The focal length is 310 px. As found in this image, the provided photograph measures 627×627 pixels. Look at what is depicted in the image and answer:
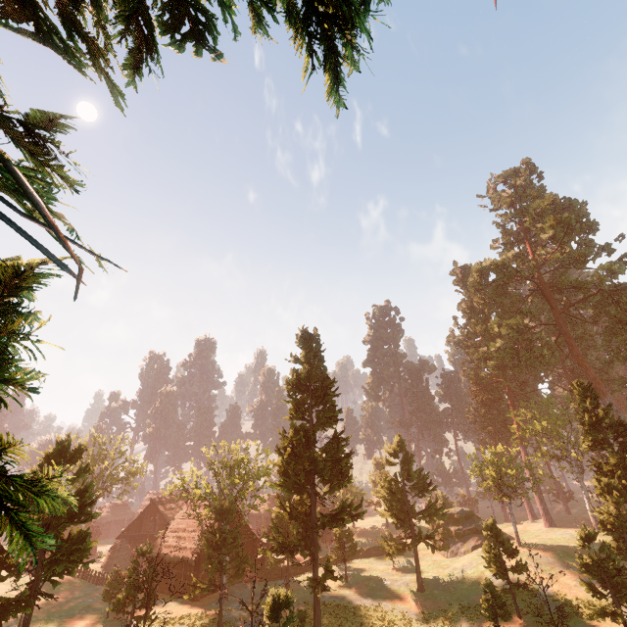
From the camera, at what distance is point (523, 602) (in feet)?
82.0

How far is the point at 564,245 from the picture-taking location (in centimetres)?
4488

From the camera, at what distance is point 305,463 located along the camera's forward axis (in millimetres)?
24484

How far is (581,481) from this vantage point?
40469 mm

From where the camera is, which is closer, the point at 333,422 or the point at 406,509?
the point at 333,422

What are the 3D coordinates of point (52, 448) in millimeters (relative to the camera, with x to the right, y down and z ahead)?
(-15771, 8137, 18938)

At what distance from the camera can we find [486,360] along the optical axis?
50.1m

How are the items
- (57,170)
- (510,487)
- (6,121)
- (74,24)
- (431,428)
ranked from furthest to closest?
(431,428), (510,487), (74,24), (57,170), (6,121)

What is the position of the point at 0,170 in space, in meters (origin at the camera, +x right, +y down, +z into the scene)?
(-1.65, -0.75, 1.65)

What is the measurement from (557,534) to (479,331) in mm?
27303

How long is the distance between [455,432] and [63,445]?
73704 millimetres

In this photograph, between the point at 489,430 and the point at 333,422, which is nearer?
the point at 333,422

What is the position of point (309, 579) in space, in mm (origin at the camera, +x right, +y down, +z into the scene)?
(-307, 18520, 21828)

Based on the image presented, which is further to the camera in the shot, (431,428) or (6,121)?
(431,428)

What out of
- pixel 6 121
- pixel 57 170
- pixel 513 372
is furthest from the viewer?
pixel 513 372

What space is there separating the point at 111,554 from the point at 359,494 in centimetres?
3559

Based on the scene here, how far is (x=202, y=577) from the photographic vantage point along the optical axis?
3133cm

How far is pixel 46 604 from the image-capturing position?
103ft

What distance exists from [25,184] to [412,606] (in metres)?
39.1

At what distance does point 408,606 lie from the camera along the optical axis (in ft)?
92.0

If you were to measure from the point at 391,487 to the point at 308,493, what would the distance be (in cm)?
1220

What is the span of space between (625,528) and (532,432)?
21.3 metres

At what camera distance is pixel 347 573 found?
35469 mm
